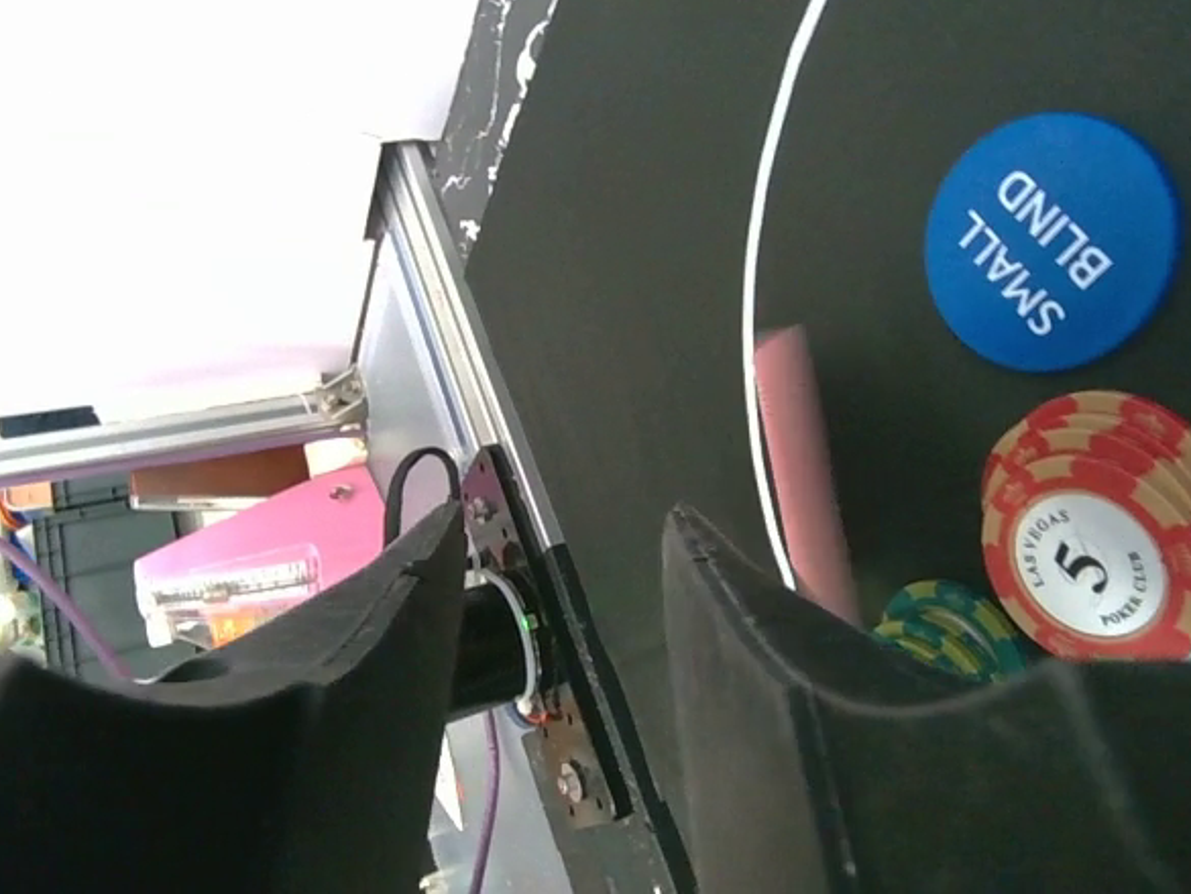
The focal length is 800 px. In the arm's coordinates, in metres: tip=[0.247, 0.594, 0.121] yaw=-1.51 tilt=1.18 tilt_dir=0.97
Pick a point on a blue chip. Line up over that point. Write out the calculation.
Blue chip: pixel (1051, 222)
Where the gripper would land: (913, 450)
Error right in the image ≈ 0.029 m
Error up in the image ≈ 0.054 m
Image right, in the arm's axes = (cos(yaw), sin(yaw)) = (cos(-1.51), sin(-1.51)) = (0.061, -0.998)
Image up, in the arm's axes = (-sin(yaw), cos(yaw)) = (0.998, 0.061)
Move = error right · image right + error up · image up = 0.029 · (0.061, -0.998) + 0.054 · (0.998, 0.061) = (0.056, -0.026) m
New position = tip + move = (0.247, 0.594) + (0.056, -0.026) = (0.303, 0.568) m
Distance to move = √(0.056² + (-0.026)²) = 0.062 m
Lined up to begin with (within 0.02 m)? 0.062 ≥ 0.02, so no
